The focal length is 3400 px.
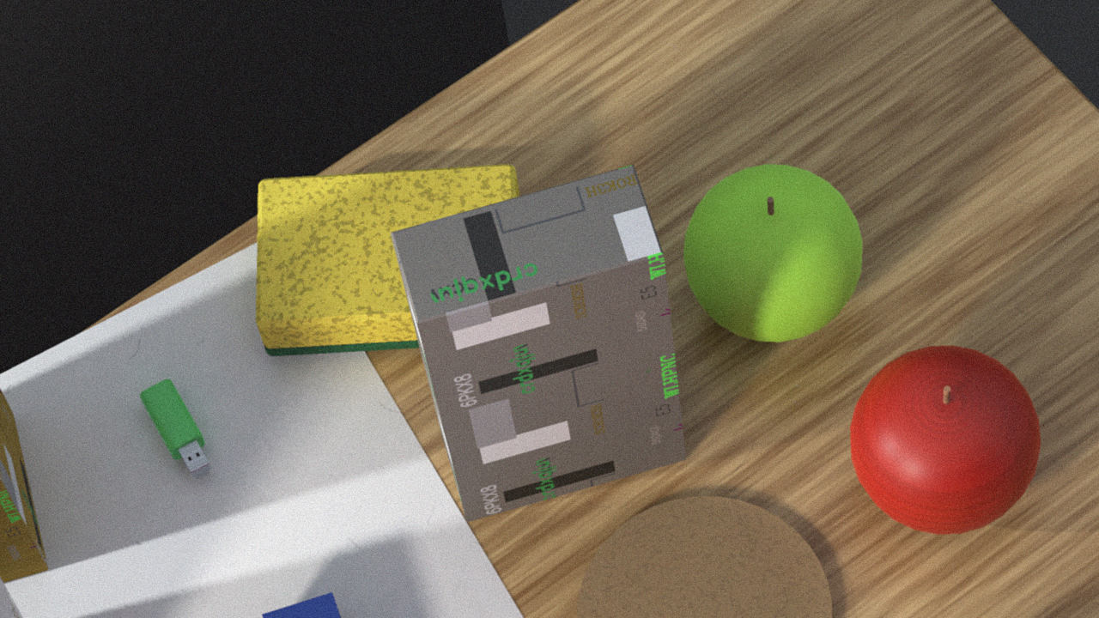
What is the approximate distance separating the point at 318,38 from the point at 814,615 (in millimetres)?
791

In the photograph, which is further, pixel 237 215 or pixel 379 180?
pixel 237 215

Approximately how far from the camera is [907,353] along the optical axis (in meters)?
1.282

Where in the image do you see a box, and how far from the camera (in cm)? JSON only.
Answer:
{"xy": [546, 341], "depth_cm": 120.7}

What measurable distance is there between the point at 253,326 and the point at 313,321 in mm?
42

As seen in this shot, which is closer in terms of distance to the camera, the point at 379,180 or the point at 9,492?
the point at 9,492

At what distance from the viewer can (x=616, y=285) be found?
3.890ft

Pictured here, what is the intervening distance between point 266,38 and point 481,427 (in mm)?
743

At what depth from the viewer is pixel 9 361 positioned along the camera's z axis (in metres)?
2.035

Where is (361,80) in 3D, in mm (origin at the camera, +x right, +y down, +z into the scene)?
(-113, -138, 2052)

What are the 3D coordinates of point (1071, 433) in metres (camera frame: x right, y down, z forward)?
(0.202, 0.048, 1.315)

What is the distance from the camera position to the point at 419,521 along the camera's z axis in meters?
1.320

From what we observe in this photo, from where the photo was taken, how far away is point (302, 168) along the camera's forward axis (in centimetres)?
208.4

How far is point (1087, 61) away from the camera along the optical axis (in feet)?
7.099

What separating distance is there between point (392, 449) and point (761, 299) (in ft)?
0.519

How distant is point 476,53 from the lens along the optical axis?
6.932ft

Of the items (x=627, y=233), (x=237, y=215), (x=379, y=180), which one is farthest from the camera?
(x=237, y=215)

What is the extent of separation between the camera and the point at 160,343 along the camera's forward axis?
1.366 meters
